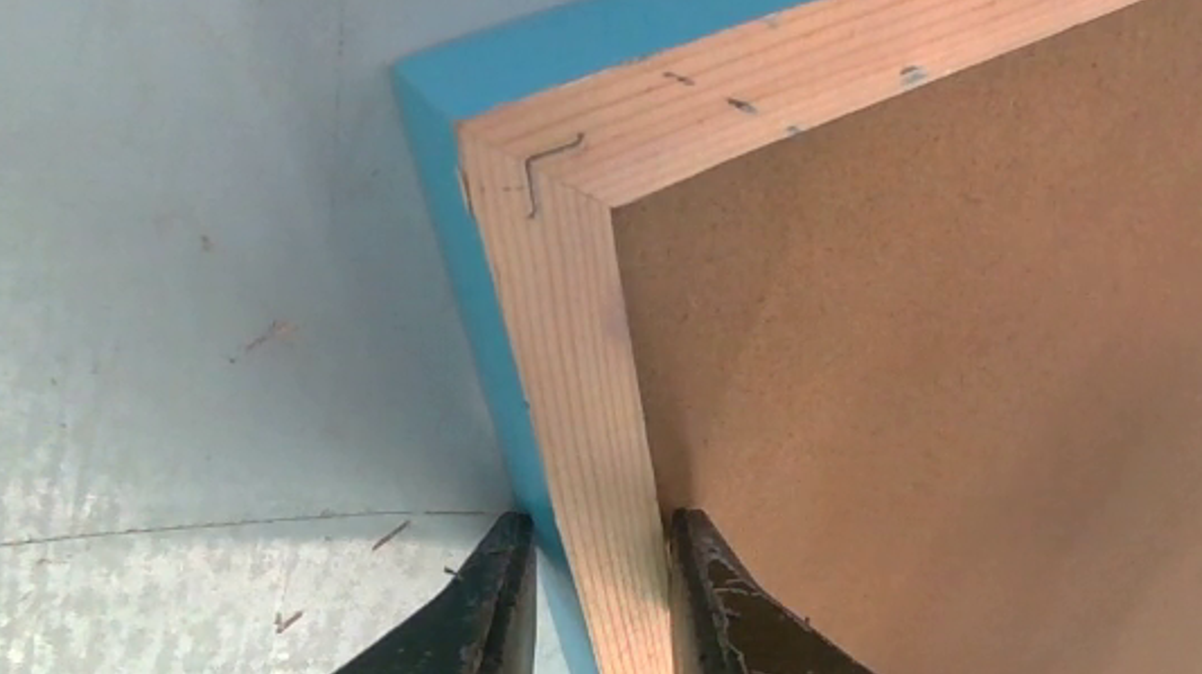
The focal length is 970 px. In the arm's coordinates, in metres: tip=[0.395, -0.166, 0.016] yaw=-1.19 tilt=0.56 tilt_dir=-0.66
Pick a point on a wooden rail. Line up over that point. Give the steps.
Wooden rail: pixel (567, 318)
Where the gripper would land: (598, 507)
Error right in the picture ~ -0.010 m
Error up in the picture ~ 0.044 m
Picture right, in the arm's axes = (cos(yaw), sin(yaw)) = (cos(-1.19), sin(-1.19)) = (0.372, -0.928)
Picture up, in the arm's axes = (-sin(yaw), cos(yaw)) = (0.928, 0.372)
Move = error right * picture right + error up * picture up = -0.010 * (0.372, -0.928) + 0.044 * (0.928, 0.372) = (0.037, 0.026) m
New position = tip + move = (0.395, -0.166) + (0.037, 0.026) = (0.432, -0.140) m
Length of the move = sqrt(0.037**2 + 0.026**2) = 0.045 m
Lined up before the move (within 0.02 m)? 0.045 >= 0.02, so no
